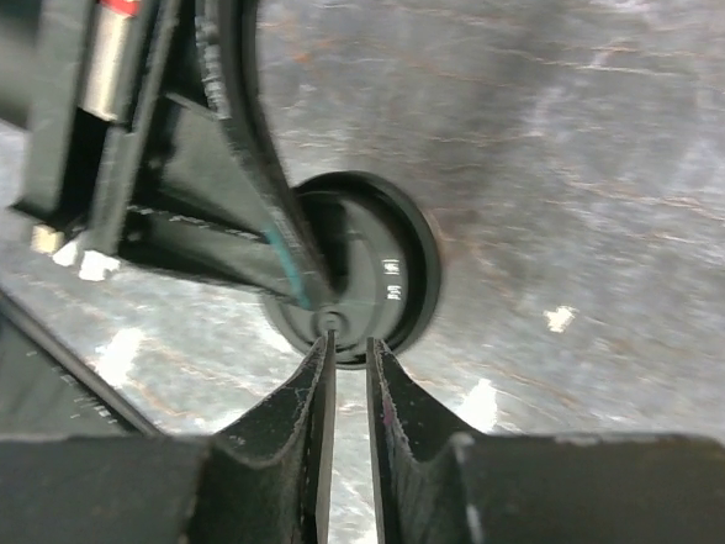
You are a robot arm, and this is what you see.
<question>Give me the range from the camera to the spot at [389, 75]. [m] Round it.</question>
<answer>About 0.29 meters.</answer>
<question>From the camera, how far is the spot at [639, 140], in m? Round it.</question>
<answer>About 0.26 meters from the camera.</answer>
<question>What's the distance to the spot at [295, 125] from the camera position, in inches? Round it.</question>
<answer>12 inches from the camera.</answer>
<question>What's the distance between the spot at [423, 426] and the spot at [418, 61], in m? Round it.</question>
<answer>I'd say 0.26 meters.</answer>
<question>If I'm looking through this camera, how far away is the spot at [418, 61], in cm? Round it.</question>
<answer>About 29 centimeters.</answer>
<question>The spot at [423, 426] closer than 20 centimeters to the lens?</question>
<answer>yes</answer>
